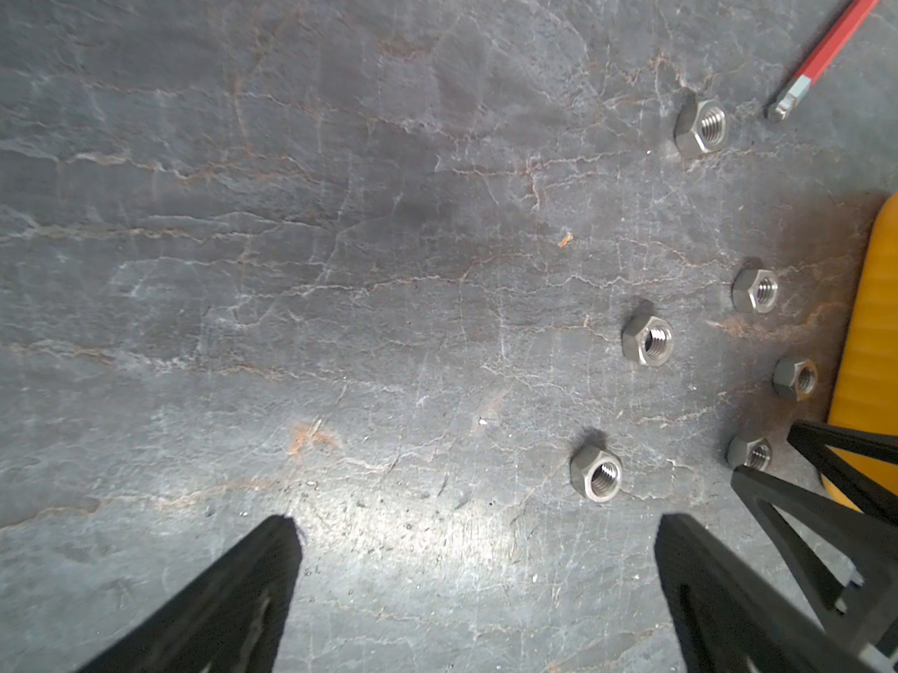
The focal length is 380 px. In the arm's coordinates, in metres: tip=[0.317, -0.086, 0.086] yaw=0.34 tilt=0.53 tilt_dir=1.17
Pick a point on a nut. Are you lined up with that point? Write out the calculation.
Nut: pixel (750, 452)
Spot straight below the gripper: (406, 437)
Offset right in the picture ≈ 0.206 m
Offset up in the picture ≈ -0.033 m
Picture right, in the arm's axes = (cos(yaw), sin(yaw)) = (cos(0.34), sin(0.34)) = (0.943, 0.333)
Picture up, in the arm's axes = (-sin(yaw), cos(yaw)) = (-0.333, 0.943)
Move = offset right × picture right + offset up × picture up = 0.206 × (0.943, 0.333) + (-0.033) × (-0.333, 0.943) = (0.205, 0.037) m
Goal = tip + move = (0.317, -0.086) + (0.205, 0.037) = (0.522, -0.049) m
Length of the move = √(0.205² + 0.037²) = 0.208 m
Lined up (within 0.02 m)? 0.208 ≥ 0.02, so no
